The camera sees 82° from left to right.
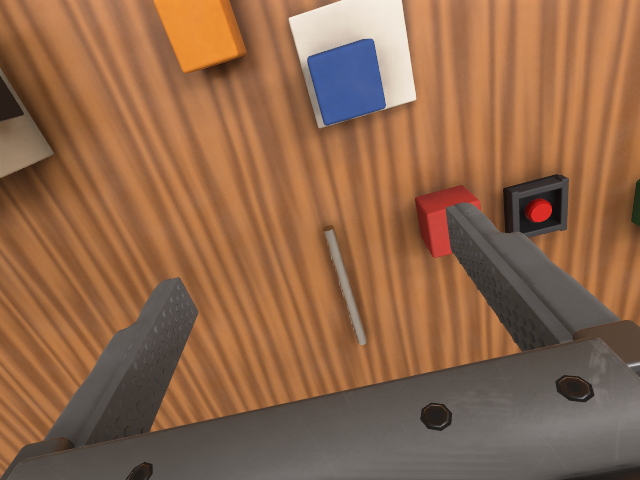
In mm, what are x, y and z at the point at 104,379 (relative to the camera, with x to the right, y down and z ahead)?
(-63, 41, 108)

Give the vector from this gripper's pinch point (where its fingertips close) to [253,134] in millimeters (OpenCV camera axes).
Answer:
(-66, -118, 227)

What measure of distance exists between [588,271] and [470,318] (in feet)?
0.511

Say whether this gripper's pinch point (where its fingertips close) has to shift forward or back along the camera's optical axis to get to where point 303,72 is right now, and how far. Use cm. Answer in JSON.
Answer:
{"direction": "forward", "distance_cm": 19.4}

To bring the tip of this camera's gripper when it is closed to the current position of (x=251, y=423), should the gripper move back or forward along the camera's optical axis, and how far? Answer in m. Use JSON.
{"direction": "back", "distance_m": 0.089}

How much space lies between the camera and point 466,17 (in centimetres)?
33.7

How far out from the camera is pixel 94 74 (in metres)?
0.352

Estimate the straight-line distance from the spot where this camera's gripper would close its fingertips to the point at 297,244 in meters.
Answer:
0.290

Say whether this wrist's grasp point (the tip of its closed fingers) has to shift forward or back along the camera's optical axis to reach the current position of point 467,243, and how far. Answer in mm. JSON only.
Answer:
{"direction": "back", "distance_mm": 29}

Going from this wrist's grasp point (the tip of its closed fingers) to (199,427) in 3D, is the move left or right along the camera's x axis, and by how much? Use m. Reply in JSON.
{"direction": "left", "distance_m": 0.020}

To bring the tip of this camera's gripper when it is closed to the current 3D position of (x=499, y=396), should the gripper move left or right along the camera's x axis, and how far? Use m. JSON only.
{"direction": "right", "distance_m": 0.030}

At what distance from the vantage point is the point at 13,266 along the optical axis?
17.62 inches

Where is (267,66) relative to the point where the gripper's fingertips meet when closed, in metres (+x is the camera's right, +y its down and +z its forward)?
(-0.047, -0.174, 0.198)

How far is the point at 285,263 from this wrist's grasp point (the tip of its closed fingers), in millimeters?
304

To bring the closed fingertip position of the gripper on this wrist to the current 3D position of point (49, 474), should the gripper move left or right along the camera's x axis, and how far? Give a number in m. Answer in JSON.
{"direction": "left", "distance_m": 0.047}

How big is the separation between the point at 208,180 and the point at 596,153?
0.420 m

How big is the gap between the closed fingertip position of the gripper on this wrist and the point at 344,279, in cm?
30.2

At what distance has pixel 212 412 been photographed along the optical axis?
580 millimetres

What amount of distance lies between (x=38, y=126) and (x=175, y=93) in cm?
14.5

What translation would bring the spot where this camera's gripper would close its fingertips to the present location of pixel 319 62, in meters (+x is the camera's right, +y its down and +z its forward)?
(0.002, -0.154, 0.147)
